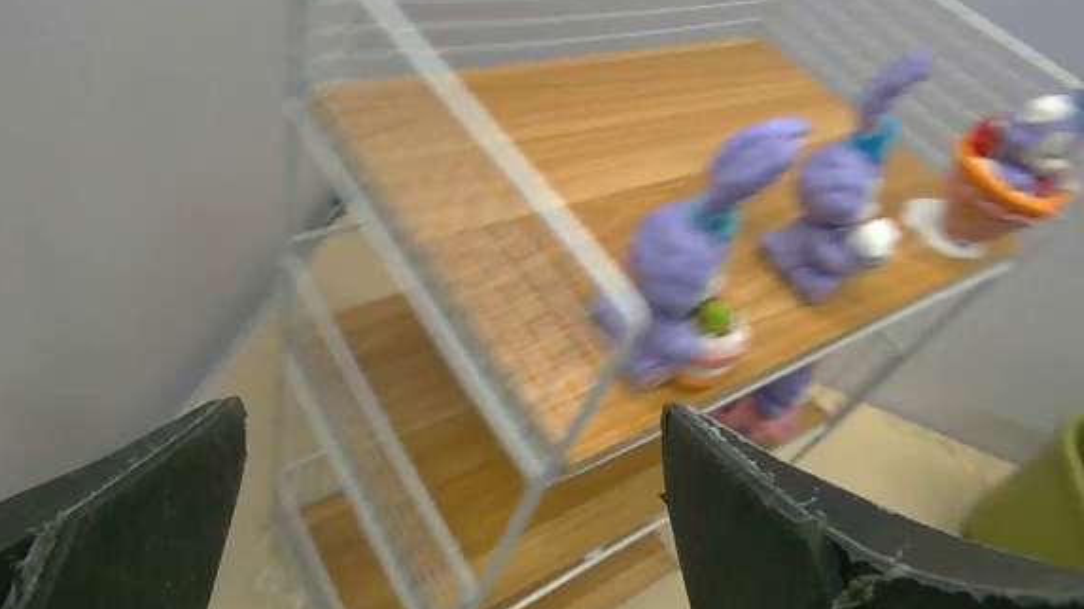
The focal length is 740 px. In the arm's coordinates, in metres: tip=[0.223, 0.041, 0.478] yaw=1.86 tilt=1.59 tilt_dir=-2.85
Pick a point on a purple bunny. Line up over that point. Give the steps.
Purple bunny: at (681, 237)
Going straight down, the gripper lands at: (405, 539)
Gap right in the image ~ 0.066 m
Gap up in the image ~ 0.073 m
Image right, in the arm's axes = (cos(yaw), sin(yaw)) = (cos(1.86), sin(1.86)) = (-0.285, 0.958)
Image up, in the arm's axes = (-sin(yaw), cos(yaw)) = (-0.958, -0.285)
Move = gap right * image right + gap up * image up = 0.066 * (-0.285, 0.958) + 0.073 * (-0.958, -0.285) = (-0.089, 0.042) m
Goal = tip + move = (0.223, 0.041) + (-0.089, 0.042) = (0.134, 0.083) m
Length of the move = sqrt((-0.089)**2 + 0.042**2) = 0.098 m
Lined up before the move (within 0.02 m)? 0.098 >= 0.02, so no
